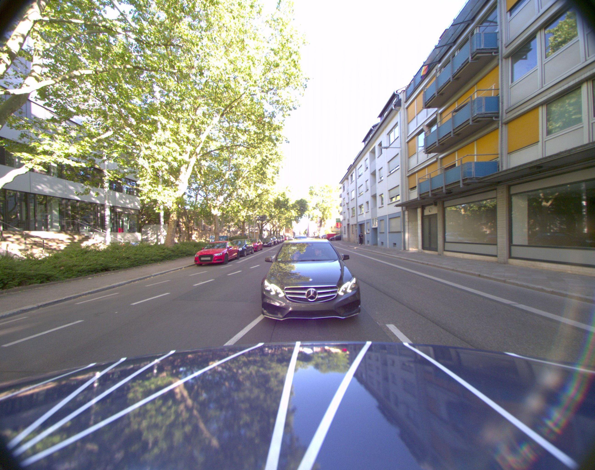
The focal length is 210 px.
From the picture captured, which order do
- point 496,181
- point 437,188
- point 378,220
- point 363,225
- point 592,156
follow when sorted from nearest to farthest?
point 592,156
point 496,181
point 437,188
point 378,220
point 363,225

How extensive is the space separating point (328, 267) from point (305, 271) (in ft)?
2.07

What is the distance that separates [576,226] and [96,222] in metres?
39.6

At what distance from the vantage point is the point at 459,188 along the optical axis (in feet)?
31.9

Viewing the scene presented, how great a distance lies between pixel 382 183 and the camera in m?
22.0

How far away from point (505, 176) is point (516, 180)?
1.16m

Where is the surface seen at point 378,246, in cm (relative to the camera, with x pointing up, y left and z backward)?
(-99, -909, -2384)

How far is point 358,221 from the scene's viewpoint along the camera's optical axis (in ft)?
106

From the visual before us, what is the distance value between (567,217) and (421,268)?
11.1 m

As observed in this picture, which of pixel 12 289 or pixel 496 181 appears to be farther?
pixel 496 181

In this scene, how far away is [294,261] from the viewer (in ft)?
18.4

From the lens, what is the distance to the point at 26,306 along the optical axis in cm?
555

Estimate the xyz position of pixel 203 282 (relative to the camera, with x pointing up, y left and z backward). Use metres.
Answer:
(-1.76, 3.74, -8.21)

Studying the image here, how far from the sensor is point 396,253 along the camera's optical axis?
16339 mm

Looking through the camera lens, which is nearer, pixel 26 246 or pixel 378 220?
pixel 26 246

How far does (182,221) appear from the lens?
42.1m

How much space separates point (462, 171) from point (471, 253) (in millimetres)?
4424

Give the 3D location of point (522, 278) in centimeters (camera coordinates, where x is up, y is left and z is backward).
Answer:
(-139, -753, -703)

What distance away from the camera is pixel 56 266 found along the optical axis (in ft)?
27.1

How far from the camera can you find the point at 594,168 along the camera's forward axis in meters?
6.22

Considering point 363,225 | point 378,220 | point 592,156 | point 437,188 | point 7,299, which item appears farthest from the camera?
point 363,225

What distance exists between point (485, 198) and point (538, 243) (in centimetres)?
683

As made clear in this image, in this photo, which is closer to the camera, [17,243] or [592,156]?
[592,156]
